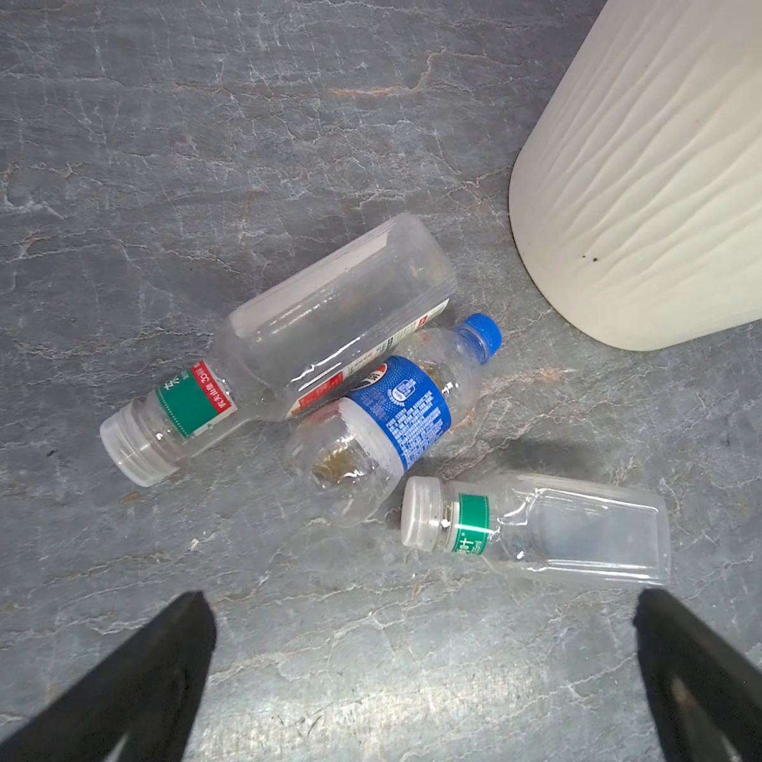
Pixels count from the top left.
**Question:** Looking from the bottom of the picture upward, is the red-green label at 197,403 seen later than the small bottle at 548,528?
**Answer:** yes

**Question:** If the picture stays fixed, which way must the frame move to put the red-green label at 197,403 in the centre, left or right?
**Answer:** left

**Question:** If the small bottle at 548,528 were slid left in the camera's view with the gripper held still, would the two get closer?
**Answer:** yes

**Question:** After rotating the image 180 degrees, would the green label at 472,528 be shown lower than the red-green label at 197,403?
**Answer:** no

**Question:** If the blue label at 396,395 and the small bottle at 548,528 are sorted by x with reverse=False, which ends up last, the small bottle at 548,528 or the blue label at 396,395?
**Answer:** the small bottle

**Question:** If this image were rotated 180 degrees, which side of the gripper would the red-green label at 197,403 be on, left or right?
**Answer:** right

